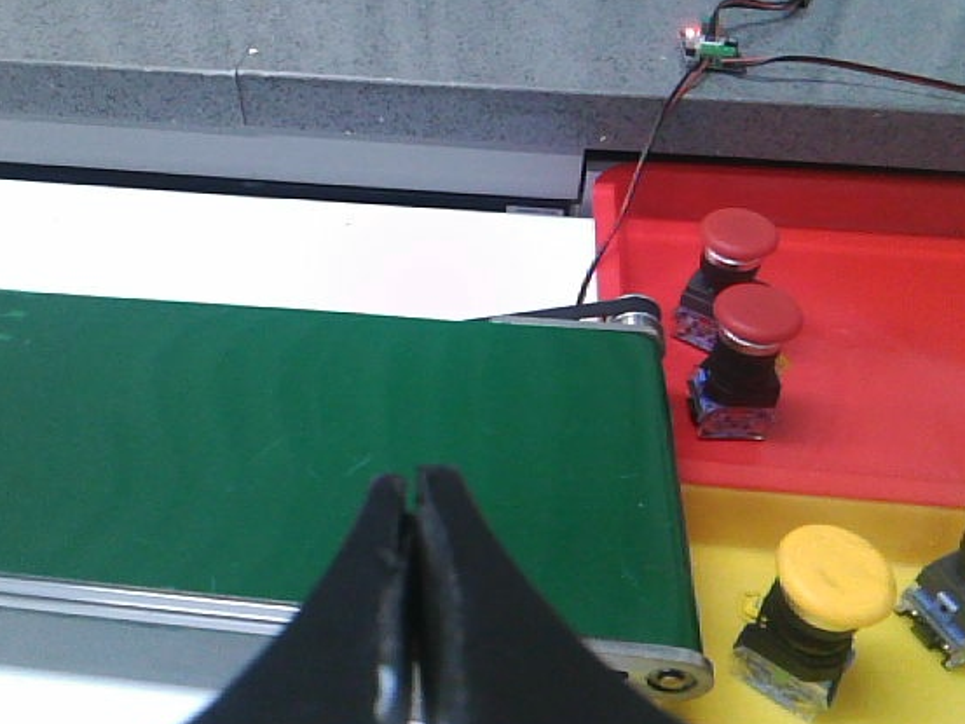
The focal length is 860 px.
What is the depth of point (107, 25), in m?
0.585
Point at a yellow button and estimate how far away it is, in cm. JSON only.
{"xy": [836, 578], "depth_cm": 29.2}
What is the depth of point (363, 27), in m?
0.578
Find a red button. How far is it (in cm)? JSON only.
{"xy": [739, 236], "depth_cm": 43.3}
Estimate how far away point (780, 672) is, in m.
0.323
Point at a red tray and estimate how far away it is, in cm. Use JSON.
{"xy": [871, 259], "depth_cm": 53.5}
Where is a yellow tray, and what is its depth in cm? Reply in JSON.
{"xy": [897, 695], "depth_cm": 34.0}
